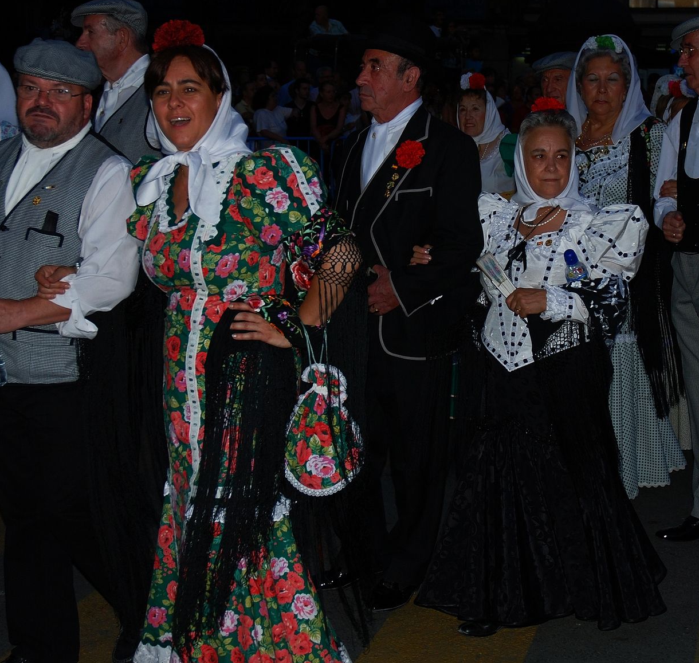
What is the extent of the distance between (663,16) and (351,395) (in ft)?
119

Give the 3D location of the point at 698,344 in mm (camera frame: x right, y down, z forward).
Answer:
(1631, 61, 5096)

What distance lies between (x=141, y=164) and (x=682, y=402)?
3555mm

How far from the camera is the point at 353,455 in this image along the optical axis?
3.38m

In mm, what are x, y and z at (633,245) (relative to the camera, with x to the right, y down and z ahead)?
(1068, -324, 4091)

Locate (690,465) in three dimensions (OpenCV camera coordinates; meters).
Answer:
(1.96, 0.77, 6.28)

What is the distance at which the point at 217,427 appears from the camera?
10.7ft

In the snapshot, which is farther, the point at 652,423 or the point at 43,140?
the point at 652,423

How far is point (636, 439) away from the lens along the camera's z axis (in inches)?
223

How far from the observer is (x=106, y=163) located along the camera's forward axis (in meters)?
3.69

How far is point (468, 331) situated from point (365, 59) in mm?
1214

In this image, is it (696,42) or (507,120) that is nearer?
(696,42)

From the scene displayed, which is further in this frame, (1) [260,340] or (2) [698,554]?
(2) [698,554]

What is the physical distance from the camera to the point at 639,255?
412cm

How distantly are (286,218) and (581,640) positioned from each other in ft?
6.74

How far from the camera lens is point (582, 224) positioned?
4163 millimetres

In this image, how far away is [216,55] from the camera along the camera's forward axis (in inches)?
135

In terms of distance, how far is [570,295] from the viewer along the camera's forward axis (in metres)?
4.08

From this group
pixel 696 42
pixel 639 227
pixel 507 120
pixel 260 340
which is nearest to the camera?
pixel 260 340

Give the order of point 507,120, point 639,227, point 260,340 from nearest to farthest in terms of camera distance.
point 260,340, point 639,227, point 507,120

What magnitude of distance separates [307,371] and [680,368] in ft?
8.41

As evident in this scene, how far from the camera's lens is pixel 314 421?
330 centimetres

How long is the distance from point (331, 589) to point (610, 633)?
46.7 inches
